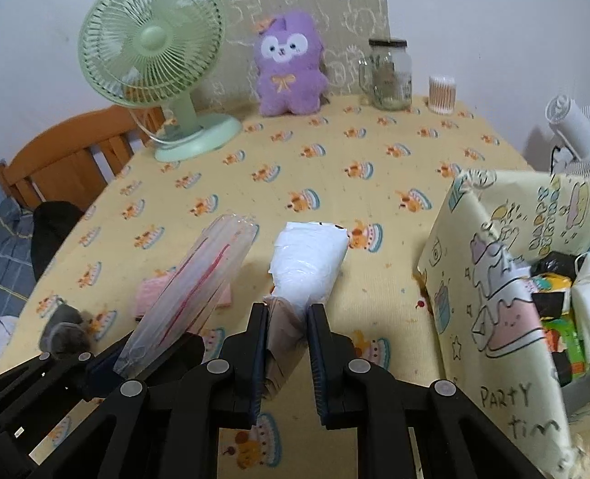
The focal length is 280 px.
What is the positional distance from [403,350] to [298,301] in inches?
3.91

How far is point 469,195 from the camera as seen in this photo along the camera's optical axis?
0.388 feet

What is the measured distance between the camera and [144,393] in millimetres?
62

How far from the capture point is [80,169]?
26.79 inches

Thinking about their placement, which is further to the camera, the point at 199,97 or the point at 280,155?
the point at 199,97

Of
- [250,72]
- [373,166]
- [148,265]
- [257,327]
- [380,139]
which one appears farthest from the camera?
[250,72]

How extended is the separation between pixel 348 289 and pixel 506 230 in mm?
127

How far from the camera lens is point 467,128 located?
1.302 feet

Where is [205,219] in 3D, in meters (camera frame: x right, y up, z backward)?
(-0.098, 0.023, -0.299)

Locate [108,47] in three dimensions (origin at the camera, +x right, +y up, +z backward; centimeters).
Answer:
(-24.4, 25.6, -24.4)

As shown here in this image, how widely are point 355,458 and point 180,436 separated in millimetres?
123

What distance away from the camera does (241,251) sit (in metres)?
0.15

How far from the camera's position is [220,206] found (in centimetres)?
31.1

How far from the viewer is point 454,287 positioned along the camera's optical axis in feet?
0.43

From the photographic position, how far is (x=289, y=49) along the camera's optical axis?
1.405 feet

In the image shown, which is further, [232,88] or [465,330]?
[232,88]

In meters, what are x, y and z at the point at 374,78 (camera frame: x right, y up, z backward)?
(0.147, 0.294, -0.438)

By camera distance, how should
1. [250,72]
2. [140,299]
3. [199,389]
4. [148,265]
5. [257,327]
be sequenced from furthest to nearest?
[250,72] → [148,265] → [140,299] → [257,327] → [199,389]

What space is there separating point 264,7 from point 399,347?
623 millimetres

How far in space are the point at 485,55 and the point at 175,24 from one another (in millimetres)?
641

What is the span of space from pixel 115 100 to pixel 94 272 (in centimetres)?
24.6

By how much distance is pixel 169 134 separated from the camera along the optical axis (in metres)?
0.46

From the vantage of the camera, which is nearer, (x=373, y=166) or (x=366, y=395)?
(x=366, y=395)
